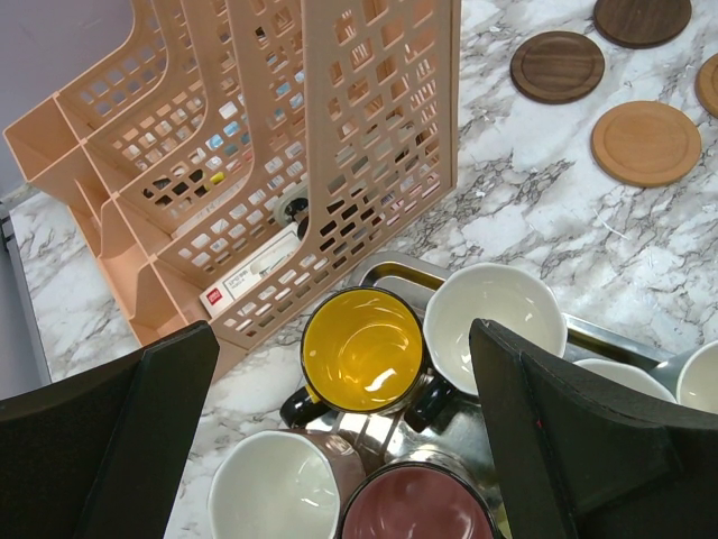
How far to go forward till I'm level with the white cup at (626, 375) in millimetres? Roughly is fine. -> About 30 mm along the axis.
What's the remaining forward stroke to the yellow cup at (362, 341) in millimetres? Roughly is fine. -> 115 mm along the approach axis.
Along the line the hand is pointing, how far ahead of the fingertips does the tray at (383, 438) lie in millimetres? Roughly is fine. -> Around 47 mm forward.
How far left or right of the fingertips is the yellow cup at (362, 341) in millimetres? Roughly is fine. -> Should be 8 mm right.
left or right for the white cup at (626, 375) -> I'm going with right.
